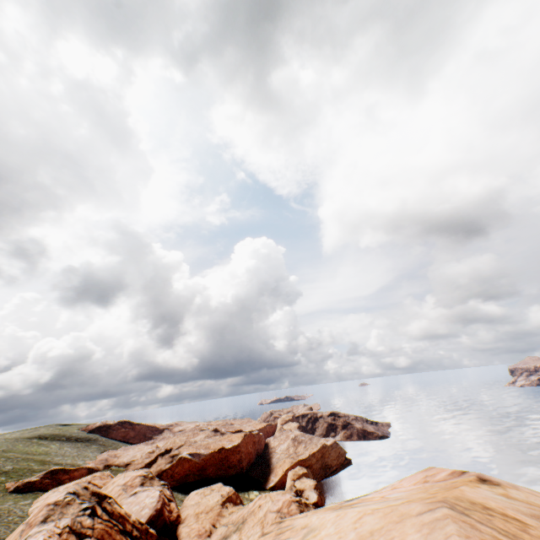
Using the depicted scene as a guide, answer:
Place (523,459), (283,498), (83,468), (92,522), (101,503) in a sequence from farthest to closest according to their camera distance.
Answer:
(523,459) > (83,468) > (283,498) > (101,503) > (92,522)

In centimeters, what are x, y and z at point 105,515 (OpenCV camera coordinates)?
(-1859, 2771, 3042)

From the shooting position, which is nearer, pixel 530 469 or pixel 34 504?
pixel 34 504

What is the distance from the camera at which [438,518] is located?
326 cm

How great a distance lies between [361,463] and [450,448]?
2703 cm

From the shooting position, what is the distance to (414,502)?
4.15 m

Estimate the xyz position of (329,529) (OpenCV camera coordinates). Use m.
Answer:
(1.00, 4.37, 4.55)

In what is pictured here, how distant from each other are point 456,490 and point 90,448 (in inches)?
3868

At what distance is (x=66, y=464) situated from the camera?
196 ft

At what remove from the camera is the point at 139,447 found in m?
76.3

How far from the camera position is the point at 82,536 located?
27.0 metres

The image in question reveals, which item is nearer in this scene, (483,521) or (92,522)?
(483,521)

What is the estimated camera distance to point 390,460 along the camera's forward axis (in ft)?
248

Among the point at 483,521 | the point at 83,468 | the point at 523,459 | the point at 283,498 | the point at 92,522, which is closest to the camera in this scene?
the point at 483,521

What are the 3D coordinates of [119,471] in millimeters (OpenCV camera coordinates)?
(-33887, 45278, 60750)

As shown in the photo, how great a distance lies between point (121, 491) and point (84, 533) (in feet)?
58.3

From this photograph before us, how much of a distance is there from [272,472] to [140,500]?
38583 millimetres

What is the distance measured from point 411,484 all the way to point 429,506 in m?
4.90

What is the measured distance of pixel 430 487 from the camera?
5.55 m

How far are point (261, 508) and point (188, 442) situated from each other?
40679mm

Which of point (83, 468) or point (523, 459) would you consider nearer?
point (83, 468)

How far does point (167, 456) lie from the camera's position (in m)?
61.5

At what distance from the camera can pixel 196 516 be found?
4006cm
